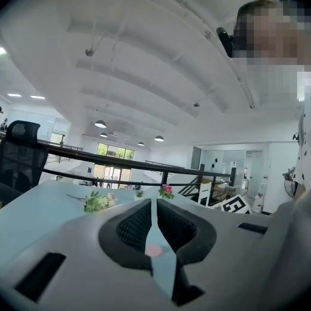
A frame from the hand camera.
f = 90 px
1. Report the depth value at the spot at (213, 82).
Estimated at 209.5 cm.
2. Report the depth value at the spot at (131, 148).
Estimated at 699.3 cm.
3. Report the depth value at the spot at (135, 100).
Estimated at 390.7 cm.
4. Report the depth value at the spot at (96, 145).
Estimated at 594.8 cm.
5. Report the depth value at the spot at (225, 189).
Estimated at 153.1 cm.
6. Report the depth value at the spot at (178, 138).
Estimated at 565.2 cm.
